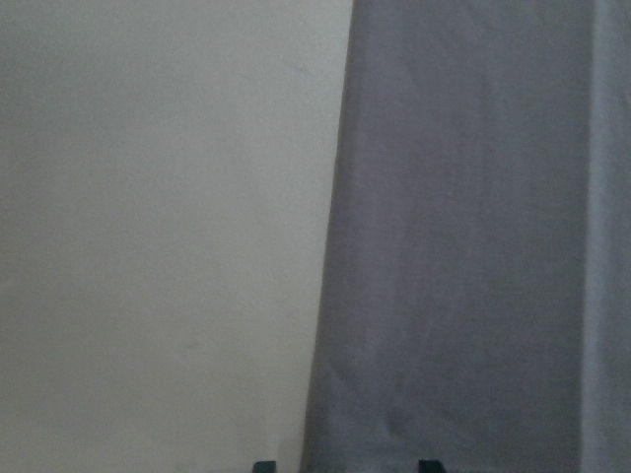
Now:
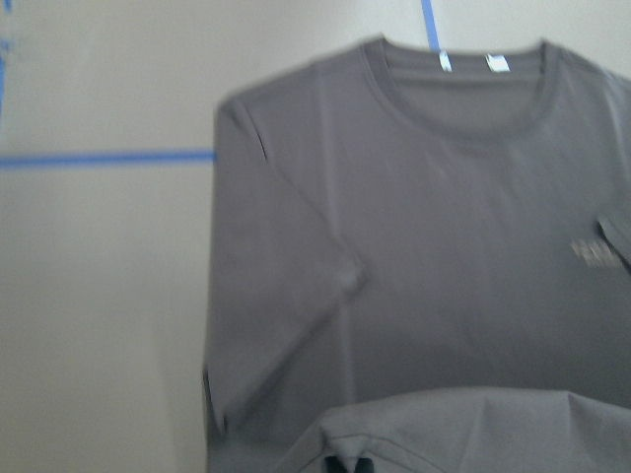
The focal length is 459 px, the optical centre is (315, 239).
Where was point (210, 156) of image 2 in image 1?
out of view
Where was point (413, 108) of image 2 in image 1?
out of view
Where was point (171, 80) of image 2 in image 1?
out of view
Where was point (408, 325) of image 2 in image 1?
out of view
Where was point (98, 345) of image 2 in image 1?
out of view
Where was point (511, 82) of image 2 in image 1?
out of view
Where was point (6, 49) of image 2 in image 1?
out of view
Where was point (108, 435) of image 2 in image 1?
[150, 64]
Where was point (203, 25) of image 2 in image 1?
out of view
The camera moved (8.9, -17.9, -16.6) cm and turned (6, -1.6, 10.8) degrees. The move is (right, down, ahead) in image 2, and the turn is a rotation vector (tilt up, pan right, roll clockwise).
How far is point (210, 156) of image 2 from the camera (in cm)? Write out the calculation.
Same point in image 1: out of view, so can't triangulate
Estimated depth ≈ 39.9 cm
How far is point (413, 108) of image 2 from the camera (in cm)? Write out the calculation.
Same point in image 1: out of view, so can't triangulate
Estimated depth ≈ 43.1 cm
